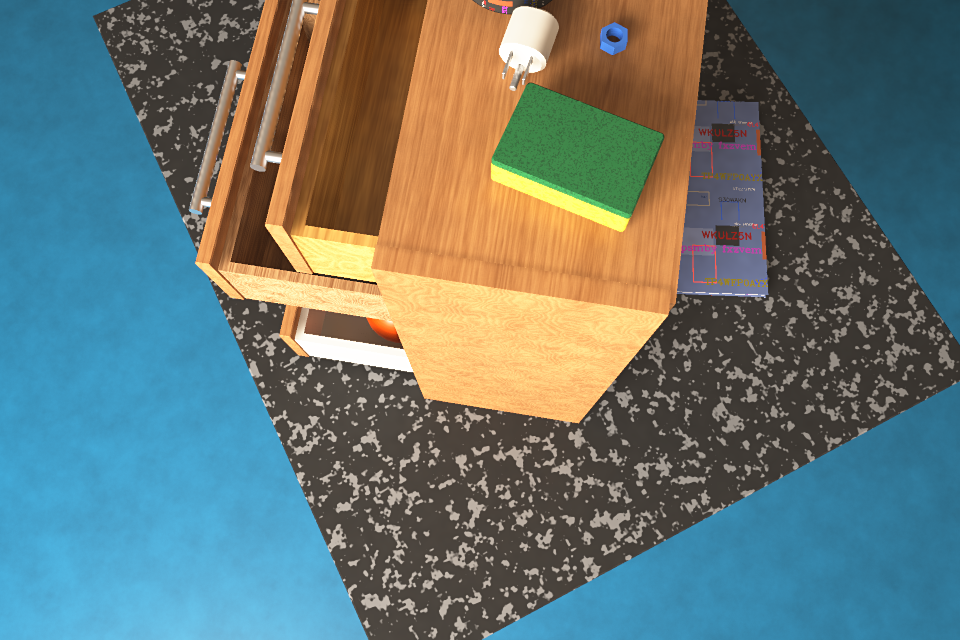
### Which object, the sponge at column 575, row 156 or the spot at column 782, row 70, has more distance to the camera? Reply in plain English.
The spot at column 782, row 70 is farther.

### The spot at column 784, row 511 and the sponge at column 575, row 156: distance, in cm? Reply in plain English.
About 132.5 centimeters.

### I'd like to know how much farther the spot at column 739, row 108 is than the charger at column 527, row 42 from where the camera is. Answer in cm. Reply in plain English.
My estimate is 51.9 centimeters.

